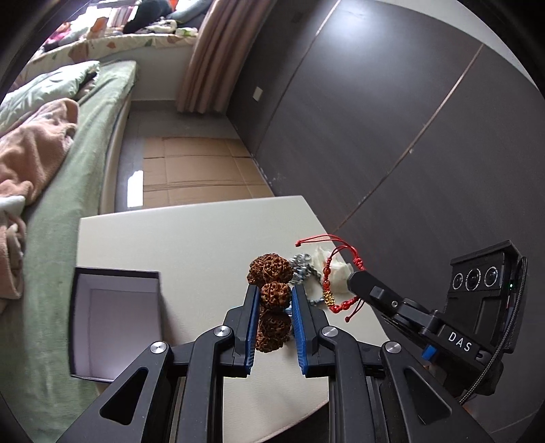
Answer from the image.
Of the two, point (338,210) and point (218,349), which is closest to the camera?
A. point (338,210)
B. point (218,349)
B
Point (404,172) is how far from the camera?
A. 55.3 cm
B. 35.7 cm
A
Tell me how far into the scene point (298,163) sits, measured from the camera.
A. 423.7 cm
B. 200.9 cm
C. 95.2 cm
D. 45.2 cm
C
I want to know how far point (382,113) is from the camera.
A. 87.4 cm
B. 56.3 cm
B
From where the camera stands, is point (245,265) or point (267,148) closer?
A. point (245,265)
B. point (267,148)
A
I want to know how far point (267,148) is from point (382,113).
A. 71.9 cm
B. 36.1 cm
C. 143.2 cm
A
